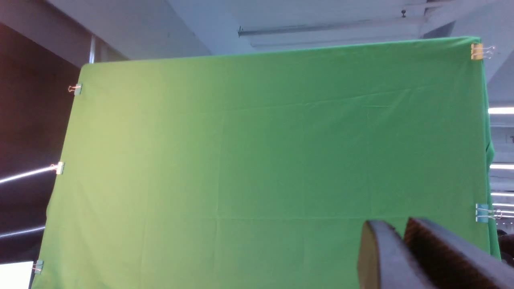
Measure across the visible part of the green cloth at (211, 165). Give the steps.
Physical size ≈ 80.8 cm
Endpoints: (56, 167), (491, 162)
Apparent size = √((491 − 56)² + (167 − 162)²) = 435 px
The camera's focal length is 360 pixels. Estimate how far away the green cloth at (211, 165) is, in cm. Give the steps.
Distance = focal length × physical size ÷ apparent size = 360 × 80.8 ÷ 435 = 66.9 cm
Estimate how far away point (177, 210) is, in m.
0.673
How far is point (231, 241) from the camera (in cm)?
63.6
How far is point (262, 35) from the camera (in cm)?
331.1
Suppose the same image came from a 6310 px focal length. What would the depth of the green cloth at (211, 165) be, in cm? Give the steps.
Distance = focal length × physical size ÷ apparent size = 6310 × 80.8 ÷ 435 = 1172.1 cm
